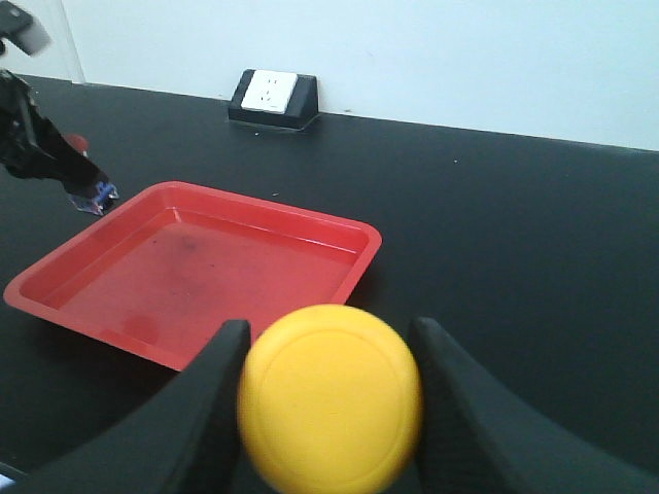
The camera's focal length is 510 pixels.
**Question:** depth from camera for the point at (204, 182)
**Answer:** 75.6 centimetres

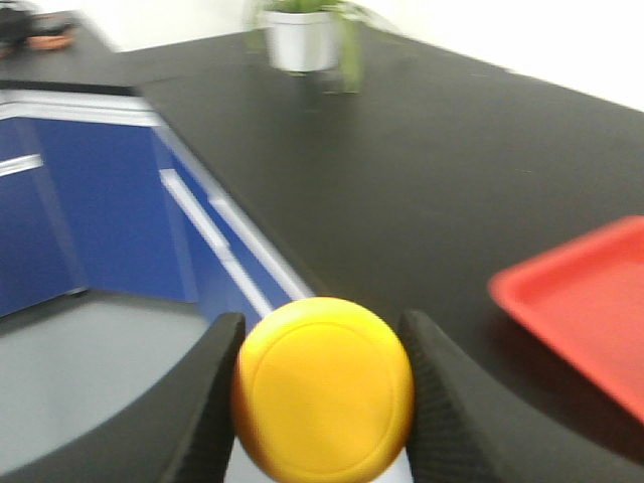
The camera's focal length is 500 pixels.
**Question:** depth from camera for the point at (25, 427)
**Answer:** 128.9 centimetres

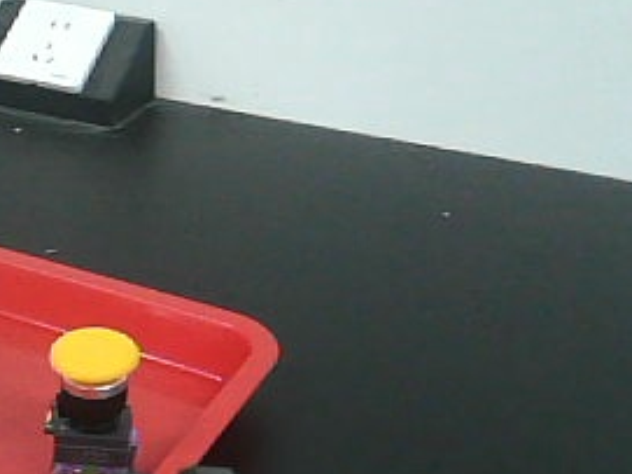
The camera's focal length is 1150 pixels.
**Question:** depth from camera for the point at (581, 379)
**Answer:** 65.8 centimetres

